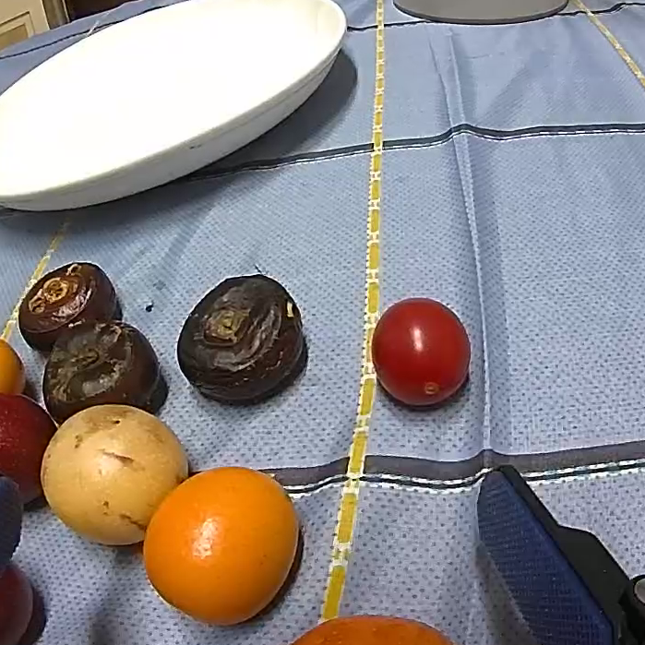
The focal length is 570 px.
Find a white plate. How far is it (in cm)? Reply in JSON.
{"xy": [169, 90], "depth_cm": 35.0}
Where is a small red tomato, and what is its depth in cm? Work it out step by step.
Location: (421, 344)
Edge pixels: (420, 298), (420, 406)
Size in the image = 406 - 298 = 108 px
Actual size ≈ 3.0 cm
Depth = focal length × actual size / size in the image = 570 × 3.0 / 108 = 15.8 cm
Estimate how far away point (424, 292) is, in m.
0.19
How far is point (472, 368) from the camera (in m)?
0.16
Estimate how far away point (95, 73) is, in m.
0.40
